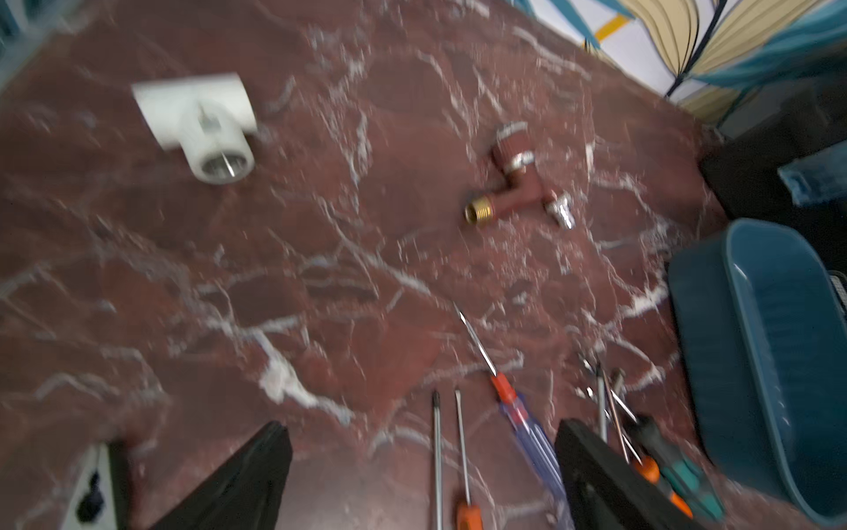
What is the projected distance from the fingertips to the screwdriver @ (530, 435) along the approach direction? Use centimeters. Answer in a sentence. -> The fingertips would draw level with the screwdriver @ (530, 435) after a forward move of 9.0 cm.
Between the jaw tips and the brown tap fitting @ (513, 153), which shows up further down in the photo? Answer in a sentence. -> In the photo, the jaw tips appear further down.
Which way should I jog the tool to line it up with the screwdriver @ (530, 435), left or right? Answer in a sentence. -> To center on the screwdriver @ (530, 435), the arm must translate right.
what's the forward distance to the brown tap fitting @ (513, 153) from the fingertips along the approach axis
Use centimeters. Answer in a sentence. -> Moving straight along its axis, the tool tip reaches the level of the brown tap fitting @ (513, 153) after 22.9 cm.
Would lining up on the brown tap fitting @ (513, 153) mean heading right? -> yep
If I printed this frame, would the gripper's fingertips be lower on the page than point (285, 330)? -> Yep.
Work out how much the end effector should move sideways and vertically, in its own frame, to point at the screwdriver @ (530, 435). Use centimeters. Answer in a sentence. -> The sideways and vertical offset from the gripper's axis to the screwdriver @ (530, 435) is 8.6 cm to the right and 13.2 cm down.
